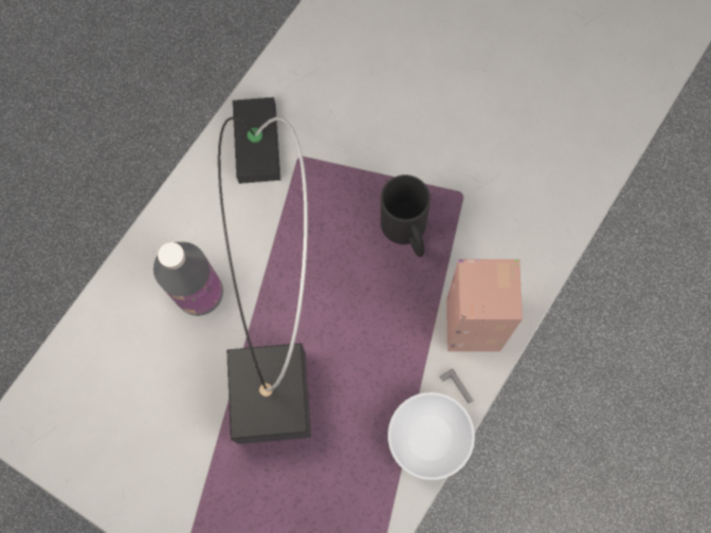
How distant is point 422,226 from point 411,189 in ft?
0.18

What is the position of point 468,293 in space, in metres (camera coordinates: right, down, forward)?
(0.132, 0.032, 1.085)

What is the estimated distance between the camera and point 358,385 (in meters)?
1.26

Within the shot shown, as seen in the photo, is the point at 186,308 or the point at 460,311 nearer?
the point at 460,311

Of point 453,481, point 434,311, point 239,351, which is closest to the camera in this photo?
point 239,351

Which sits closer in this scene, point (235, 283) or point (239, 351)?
point (235, 283)

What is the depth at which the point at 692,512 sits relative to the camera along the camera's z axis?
6.302ft

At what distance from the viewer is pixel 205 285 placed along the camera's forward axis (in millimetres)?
1197

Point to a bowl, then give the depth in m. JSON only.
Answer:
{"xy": [431, 436], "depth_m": 1.238}

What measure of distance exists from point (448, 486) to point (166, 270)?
1017 millimetres

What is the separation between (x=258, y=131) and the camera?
1.32m

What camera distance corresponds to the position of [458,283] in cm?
109.3

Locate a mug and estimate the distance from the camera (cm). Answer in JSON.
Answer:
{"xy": [405, 205], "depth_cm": 132.8}

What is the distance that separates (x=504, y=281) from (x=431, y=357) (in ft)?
0.74

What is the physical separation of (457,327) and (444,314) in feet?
0.55

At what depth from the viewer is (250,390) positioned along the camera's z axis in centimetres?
119.2

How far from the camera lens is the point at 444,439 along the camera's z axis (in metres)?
1.24

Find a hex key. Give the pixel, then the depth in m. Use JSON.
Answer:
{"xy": [458, 384], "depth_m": 1.252}

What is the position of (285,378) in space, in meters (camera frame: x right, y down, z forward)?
(-0.090, 0.143, 1.196)

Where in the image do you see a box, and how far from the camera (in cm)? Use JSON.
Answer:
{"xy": [484, 305], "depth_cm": 108.0}

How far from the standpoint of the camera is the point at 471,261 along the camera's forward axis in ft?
3.59
